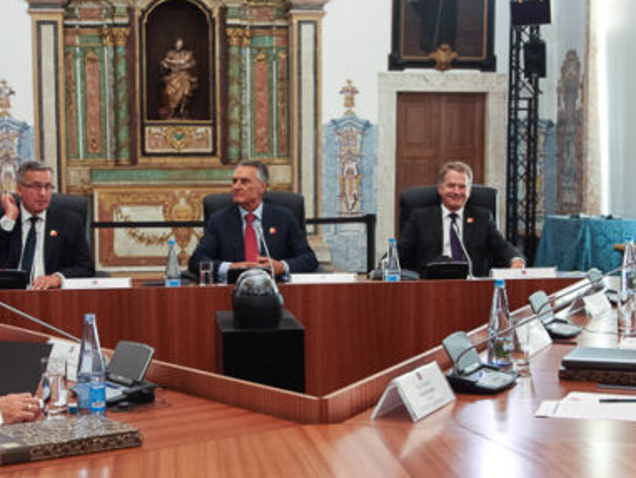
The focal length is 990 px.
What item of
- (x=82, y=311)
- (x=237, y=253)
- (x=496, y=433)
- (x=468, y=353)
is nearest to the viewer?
(x=496, y=433)

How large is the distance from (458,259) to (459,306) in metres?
1.05

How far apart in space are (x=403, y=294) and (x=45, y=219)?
6.73 feet

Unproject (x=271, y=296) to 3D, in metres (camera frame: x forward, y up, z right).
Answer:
(3.72, -0.22, -0.18)

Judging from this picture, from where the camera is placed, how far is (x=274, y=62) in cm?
1040

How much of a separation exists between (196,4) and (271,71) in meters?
1.03

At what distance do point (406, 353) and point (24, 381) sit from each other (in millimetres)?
2678

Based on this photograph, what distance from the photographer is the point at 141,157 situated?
33.5ft

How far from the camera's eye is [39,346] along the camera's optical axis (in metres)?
2.53

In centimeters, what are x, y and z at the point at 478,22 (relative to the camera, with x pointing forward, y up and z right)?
(1045, 224, 166)

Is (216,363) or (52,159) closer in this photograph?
(216,363)

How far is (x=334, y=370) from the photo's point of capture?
15.5 ft

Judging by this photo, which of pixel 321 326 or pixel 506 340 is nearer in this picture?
pixel 506 340

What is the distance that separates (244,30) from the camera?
33.9ft

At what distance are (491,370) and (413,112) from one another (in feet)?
26.0

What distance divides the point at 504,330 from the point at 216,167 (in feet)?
24.7

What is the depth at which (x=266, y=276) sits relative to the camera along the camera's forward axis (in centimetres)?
377

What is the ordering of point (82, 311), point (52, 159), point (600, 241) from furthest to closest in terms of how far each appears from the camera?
1. point (52, 159)
2. point (600, 241)
3. point (82, 311)

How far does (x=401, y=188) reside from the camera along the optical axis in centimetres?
1047

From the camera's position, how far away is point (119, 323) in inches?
172

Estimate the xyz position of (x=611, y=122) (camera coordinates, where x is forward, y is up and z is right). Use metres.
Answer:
(9.37, 1.07, 2.73)

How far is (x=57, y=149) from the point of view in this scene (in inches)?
394

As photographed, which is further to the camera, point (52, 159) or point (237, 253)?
point (52, 159)
